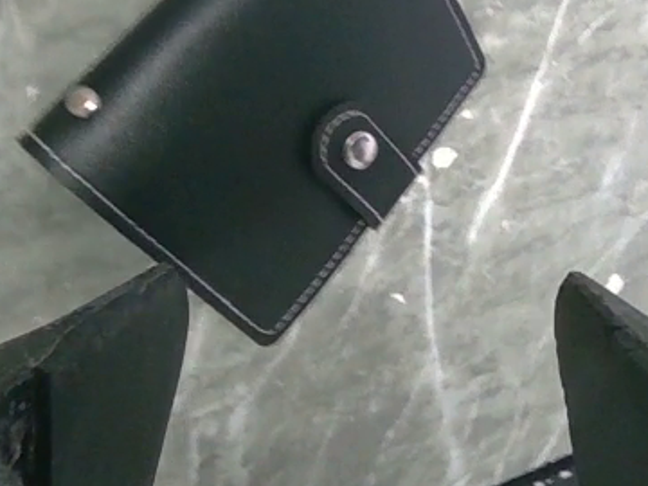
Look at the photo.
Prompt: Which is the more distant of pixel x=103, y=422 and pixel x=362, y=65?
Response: pixel x=362, y=65

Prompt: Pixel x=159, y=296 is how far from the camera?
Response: around 13.7 cm

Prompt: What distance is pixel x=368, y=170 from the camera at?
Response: around 20.2 cm

